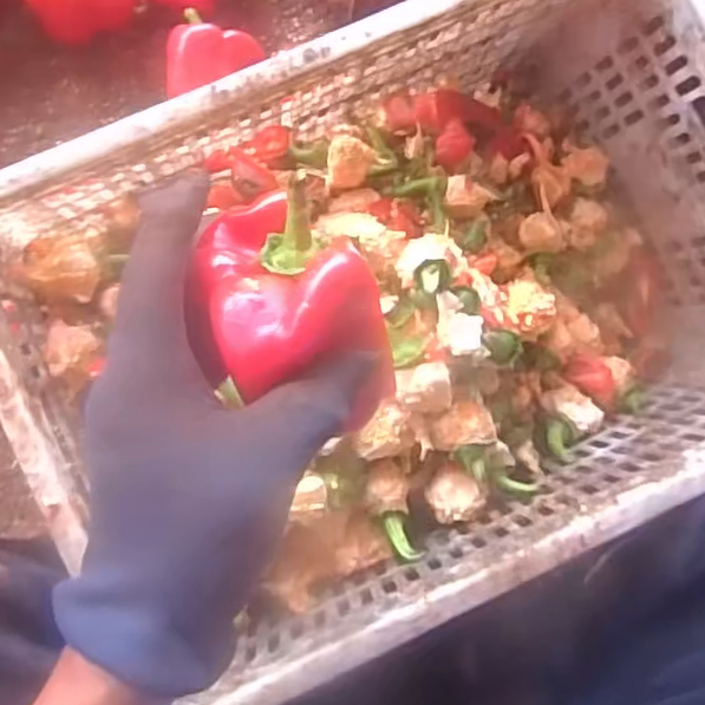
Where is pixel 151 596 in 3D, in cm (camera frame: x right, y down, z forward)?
(-7.2, 8.4, 27.2)

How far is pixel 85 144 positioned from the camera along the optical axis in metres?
0.44

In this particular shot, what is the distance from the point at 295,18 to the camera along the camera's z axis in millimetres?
716

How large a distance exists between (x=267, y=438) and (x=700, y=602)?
0.32m

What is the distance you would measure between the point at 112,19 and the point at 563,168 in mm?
431

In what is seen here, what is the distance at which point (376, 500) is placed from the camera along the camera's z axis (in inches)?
21.43

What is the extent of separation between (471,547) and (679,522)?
12.6 centimetres

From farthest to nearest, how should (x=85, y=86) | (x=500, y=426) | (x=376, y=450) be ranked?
(x=85, y=86) > (x=500, y=426) > (x=376, y=450)

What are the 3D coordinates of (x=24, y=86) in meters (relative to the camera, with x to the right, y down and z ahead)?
(-0.330, -0.267, 0.689)

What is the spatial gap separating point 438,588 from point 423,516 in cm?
11.6

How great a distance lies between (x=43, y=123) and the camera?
0.70 m

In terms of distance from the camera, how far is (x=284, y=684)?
461 mm

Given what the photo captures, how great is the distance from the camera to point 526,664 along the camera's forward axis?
1.998 ft

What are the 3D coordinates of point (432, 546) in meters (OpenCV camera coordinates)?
(0.053, 0.129, 0.547)

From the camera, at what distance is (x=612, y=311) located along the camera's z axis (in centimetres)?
67.6

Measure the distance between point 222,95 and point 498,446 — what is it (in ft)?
1.03

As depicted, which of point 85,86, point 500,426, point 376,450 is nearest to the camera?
point 376,450

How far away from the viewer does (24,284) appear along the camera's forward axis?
19.86 inches

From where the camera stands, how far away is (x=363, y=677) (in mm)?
728

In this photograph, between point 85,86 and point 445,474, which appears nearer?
point 445,474

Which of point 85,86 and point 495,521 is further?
point 85,86

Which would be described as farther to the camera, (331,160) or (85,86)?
(85,86)

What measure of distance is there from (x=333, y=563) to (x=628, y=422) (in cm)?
26.2
